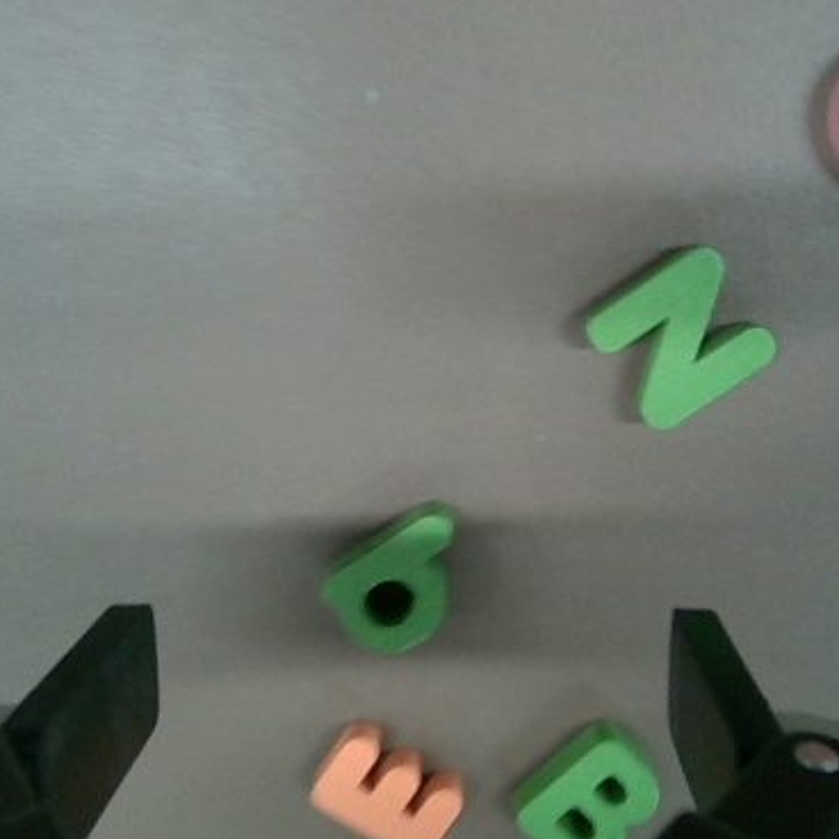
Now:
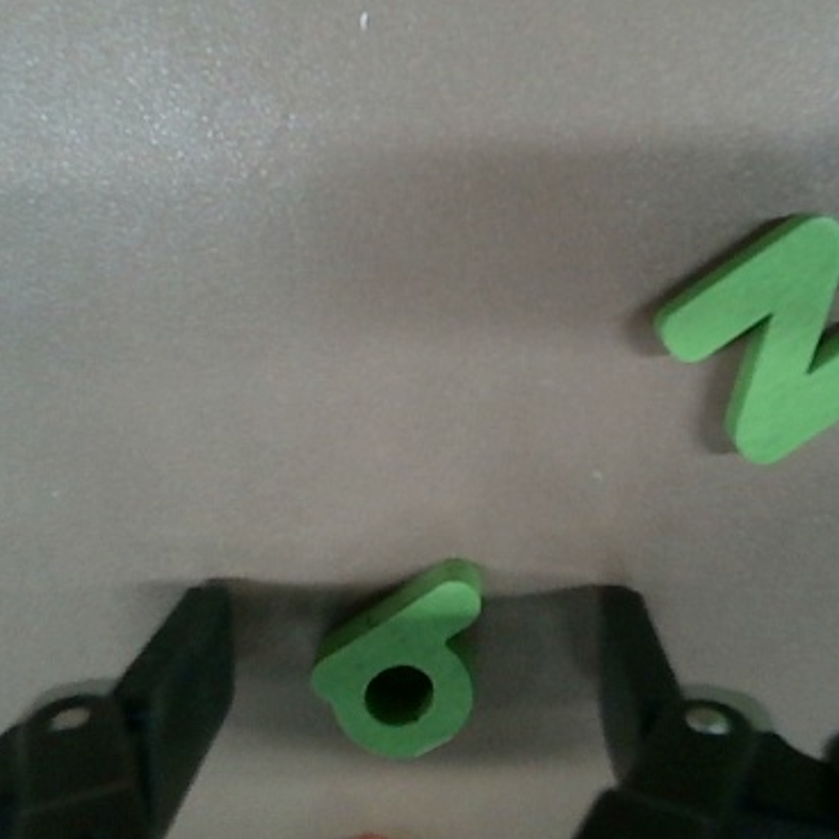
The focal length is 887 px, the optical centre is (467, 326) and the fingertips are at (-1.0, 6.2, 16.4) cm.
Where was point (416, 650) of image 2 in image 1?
[403, 568]
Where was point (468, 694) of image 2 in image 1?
[443, 601]
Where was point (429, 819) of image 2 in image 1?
[411, 703]
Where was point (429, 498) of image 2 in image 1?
[413, 454]
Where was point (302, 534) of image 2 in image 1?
[316, 481]
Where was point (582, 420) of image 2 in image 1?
[529, 396]
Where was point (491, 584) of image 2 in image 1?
[460, 519]
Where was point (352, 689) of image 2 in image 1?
[352, 599]
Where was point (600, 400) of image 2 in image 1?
[543, 381]
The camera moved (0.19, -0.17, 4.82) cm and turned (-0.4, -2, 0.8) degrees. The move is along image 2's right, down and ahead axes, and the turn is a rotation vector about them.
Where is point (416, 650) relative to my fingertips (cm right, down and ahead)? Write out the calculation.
In image 1: (403, 568)
Lens distortion: small
Corrected for the turn = (403, 568) rotated by (0.4, 2, -0.8) degrees = (437, 562)
Parallax in y = 562 - 650 = -88 px
Pixels from centre = 562 - 326 = 236 px
Depth = (focal length * move down - pixels from centre * move ahead) / parallax = (887 * (-0.17) - 236 * 4.82) / (-88) = (-150.79 - 1137.52) / (-88) = -1288.31 / (-88) = 14.6 cm
Right of the camera = (x - centre x) * depth / focal length = (416 - 467) * 14.6 / 887 = -0.8 cm
Down from the camera = (y - centre y) * depth / focal length = (650 - 326) * 14.6 / 887 = 5.3 cm
Offset = (right, down, depth) - fingertips = (-0.8, 5.3, 14.6) - (-1.0, 6.2, 16.4) = (0.2, -0.9, -1.8) cm
Between the fingers? yes
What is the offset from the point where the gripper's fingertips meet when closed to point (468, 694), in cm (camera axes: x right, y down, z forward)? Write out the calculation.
In image 1: (443, 601)
Lens distortion: small
Corrected for the turn = (443, 601) rotated by (0.4, 2, -0.8) degrees = (478, 594)
Parallax in y = 594 - 694 = -100 px
Pixels from centre = 594 - 326 = 268 px
Depth = (focal length * move down - pixels from centre * move ahead) / parallax = (887 * (-0.17) - 268 * 4.82) / (-100) = (-150.79 - 1291.76) / (-100) = -1442.55 / (-100) = 14.4 cm
Right of the camera = (x - centre x) * depth / focal length = (468 - 467) * 14.4 / 887 = 0.0 cm
Down from the camera = (y - centre y) * depth / focal length = (694 - 326) * 14.4 / 887 = 6.0 cm
Offset = (right, down, depth) - fingertips = (0.0, 6.0, 14.4) - (-1.0, 6.2, 16.4) = (1.0, -0.2, -2.0) cm
Between the fingers? yes
